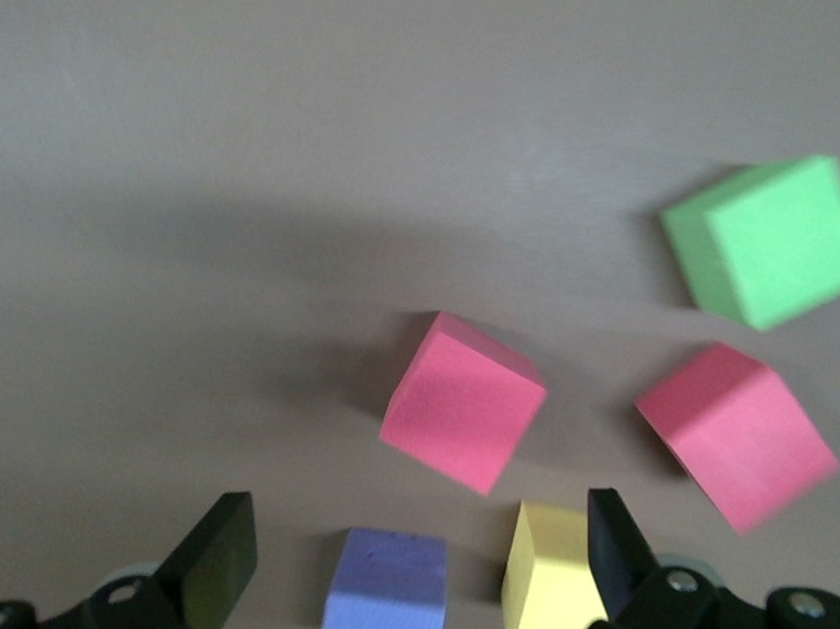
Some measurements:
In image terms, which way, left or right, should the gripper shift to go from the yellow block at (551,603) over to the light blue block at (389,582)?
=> Left
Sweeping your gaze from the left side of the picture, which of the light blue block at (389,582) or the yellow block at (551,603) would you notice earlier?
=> The light blue block
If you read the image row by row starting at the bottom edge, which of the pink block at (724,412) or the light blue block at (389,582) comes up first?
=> The light blue block
